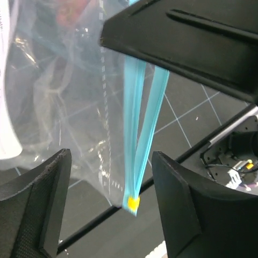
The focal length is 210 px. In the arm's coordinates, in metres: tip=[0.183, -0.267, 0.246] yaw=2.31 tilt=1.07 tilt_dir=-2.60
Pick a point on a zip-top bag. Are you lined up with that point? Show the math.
Zip-top bag: pixel (51, 96)
Where the gripper would land, going straight down: (67, 160)
Gap right in the image ~ -0.031 m
Gap up in the image ~ 0.108 m
Image right, in the arm's axes = (cos(yaw), sin(yaw)) = (cos(2.31), sin(2.31)) = (-0.674, 0.739)
Image up, in the arm's axes = (-sin(yaw), cos(yaw)) = (-0.739, -0.674)
Move = gap right * image right + gap up * image up = -0.031 * (-0.674, 0.739) + 0.108 * (-0.739, -0.674) = (-0.059, -0.096) m
New position = tip + move = (0.183, -0.267) + (-0.059, -0.096) = (0.124, -0.363) m
Distance to move = sqrt((-0.059)**2 + (-0.096)**2) = 0.113 m
Lined up (within 0.02 m)? 0.113 >= 0.02, so no
